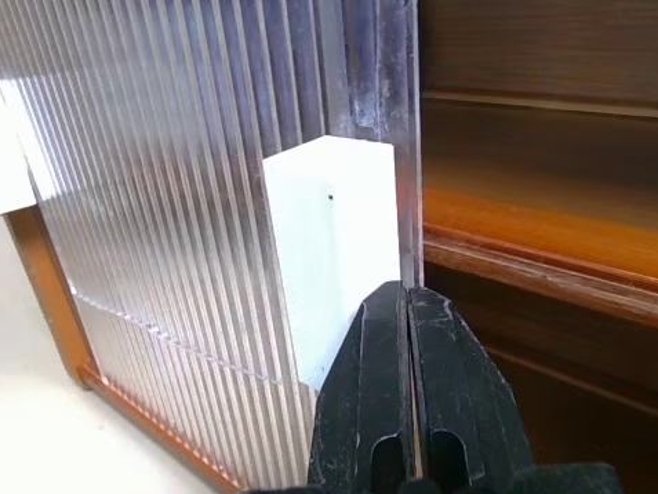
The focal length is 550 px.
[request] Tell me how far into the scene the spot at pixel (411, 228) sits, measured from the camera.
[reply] 4.7 inches from the camera.
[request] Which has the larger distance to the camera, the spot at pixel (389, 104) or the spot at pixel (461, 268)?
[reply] Probably the spot at pixel (461, 268).
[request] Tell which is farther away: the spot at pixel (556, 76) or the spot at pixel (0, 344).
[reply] Probably the spot at pixel (0, 344).
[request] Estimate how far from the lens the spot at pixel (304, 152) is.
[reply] About 4.3 inches from the camera.
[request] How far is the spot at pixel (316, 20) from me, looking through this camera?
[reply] About 4.5 inches.
